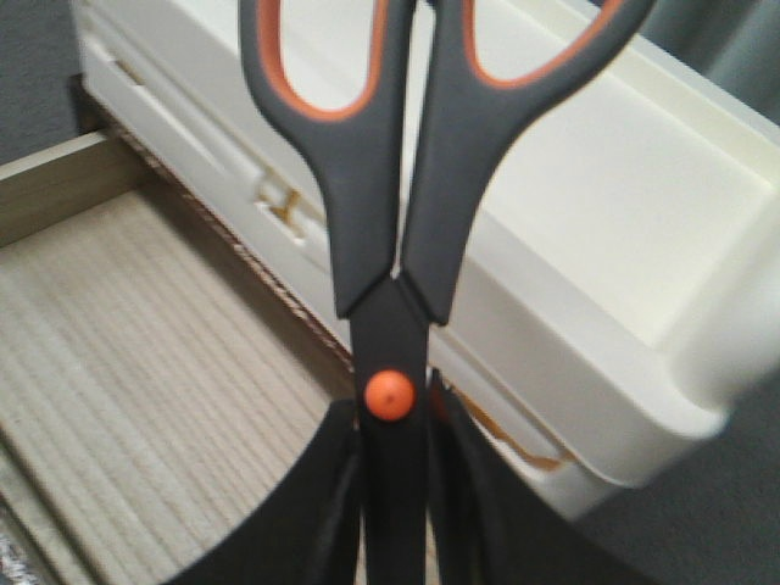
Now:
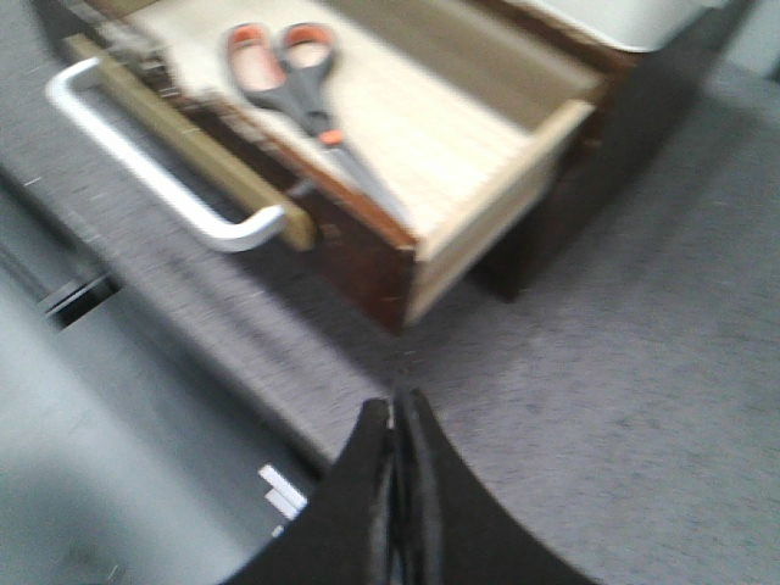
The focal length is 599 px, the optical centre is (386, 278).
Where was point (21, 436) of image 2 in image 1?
out of view
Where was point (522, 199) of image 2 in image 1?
out of view
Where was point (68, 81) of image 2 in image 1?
out of view
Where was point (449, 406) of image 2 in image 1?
out of view
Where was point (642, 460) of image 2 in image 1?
out of view
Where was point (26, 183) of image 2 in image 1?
out of view
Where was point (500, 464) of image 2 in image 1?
out of view
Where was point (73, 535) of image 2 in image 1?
out of view
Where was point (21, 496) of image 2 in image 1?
out of view
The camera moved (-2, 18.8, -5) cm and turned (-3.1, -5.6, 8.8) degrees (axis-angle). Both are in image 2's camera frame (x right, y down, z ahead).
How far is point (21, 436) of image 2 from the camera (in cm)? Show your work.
Match in image 1: out of view, so can't triangulate
Depth by eye: about 123.6 cm
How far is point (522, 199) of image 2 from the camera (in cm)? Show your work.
Match in image 1: out of view, so can't triangulate
Depth by eye: about 33.2 cm
